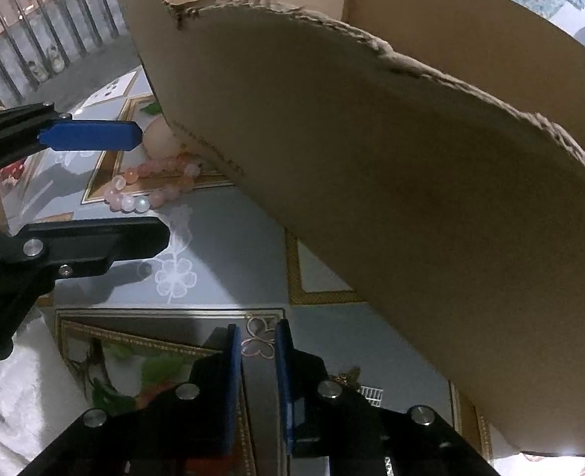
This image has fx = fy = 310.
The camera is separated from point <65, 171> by 0.19 m.
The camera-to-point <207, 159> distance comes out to 0.18 m.
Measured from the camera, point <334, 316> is 0.13 m away.
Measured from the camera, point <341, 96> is 0.07 m away.
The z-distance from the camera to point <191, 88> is 0.12 m.
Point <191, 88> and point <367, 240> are 0.10 m apart.
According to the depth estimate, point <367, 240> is 0.10 m from the camera.
